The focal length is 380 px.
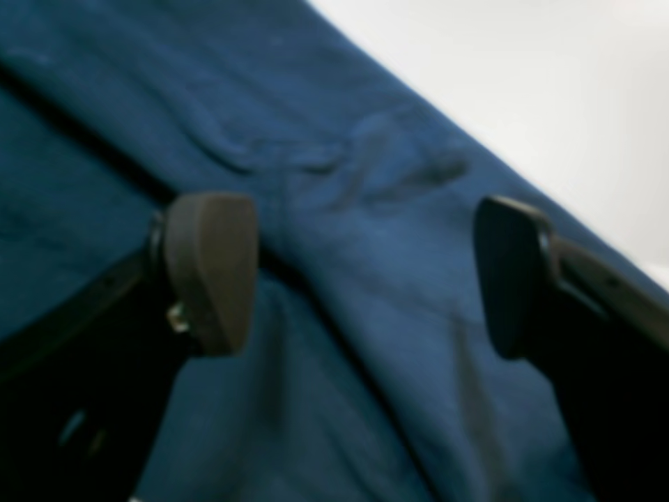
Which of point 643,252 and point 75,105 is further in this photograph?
point 643,252

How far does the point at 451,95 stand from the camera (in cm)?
17.2

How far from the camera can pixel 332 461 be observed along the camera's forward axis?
0.166 metres

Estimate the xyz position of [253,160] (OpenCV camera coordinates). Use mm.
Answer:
(-32, -36, 156)

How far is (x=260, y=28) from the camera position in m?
0.157

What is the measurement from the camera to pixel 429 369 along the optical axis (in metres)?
0.165

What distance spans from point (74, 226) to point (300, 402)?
111mm

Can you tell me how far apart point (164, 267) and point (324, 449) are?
0.126 m

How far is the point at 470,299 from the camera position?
0.169 m

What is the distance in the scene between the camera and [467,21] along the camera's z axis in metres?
0.172

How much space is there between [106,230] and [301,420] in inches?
4.25

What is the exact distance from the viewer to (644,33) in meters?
0.187

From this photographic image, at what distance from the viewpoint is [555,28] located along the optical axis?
7.05 inches

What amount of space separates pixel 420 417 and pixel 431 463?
2.3 centimetres

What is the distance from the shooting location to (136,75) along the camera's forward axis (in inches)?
5.94

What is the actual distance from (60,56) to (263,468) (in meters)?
0.177

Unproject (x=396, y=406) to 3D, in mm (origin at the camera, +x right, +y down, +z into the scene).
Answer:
(27, 68, 165)

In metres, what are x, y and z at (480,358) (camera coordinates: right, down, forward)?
(0.068, 0.049, 0.171)

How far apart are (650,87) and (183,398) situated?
272 mm
